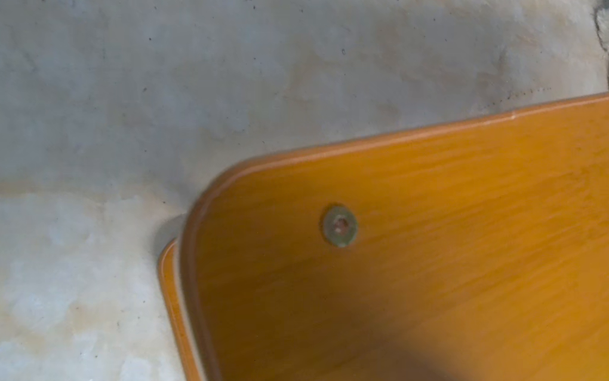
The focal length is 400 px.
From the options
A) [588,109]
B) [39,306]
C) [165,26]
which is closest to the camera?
[588,109]

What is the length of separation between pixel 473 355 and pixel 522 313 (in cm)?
1.9

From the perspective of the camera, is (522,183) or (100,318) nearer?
(522,183)

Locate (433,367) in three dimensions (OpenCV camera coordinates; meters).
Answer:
(0.028, 0.037, 0.082)

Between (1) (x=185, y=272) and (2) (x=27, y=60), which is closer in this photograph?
(1) (x=185, y=272)

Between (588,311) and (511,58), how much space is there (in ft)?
0.898

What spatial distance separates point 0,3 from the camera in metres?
0.207

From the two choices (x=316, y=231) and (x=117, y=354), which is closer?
(x=316, y=231)

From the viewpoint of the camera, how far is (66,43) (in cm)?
21.2

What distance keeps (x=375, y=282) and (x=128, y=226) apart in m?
0.155

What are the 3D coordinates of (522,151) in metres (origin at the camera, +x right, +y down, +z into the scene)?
(0.061, -0.010, 0.104)

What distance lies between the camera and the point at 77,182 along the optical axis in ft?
0.660

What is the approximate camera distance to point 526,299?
0.095 meters

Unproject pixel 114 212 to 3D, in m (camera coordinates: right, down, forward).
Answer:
(-0.086, 0.011, 0.204)

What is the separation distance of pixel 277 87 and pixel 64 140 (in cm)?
10.6

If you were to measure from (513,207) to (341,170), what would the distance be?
5.1cm

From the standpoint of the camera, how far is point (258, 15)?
24.8cm

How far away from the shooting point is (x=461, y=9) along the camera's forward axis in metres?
0.310

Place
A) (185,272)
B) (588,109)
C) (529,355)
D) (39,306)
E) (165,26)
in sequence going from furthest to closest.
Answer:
(165,26) → (39,306) → (588,109) → (529,355) → (185,272)

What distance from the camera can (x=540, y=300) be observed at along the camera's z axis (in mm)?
97

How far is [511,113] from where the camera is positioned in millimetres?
106

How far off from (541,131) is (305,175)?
75 millimetres

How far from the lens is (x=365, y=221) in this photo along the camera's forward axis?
0.083m
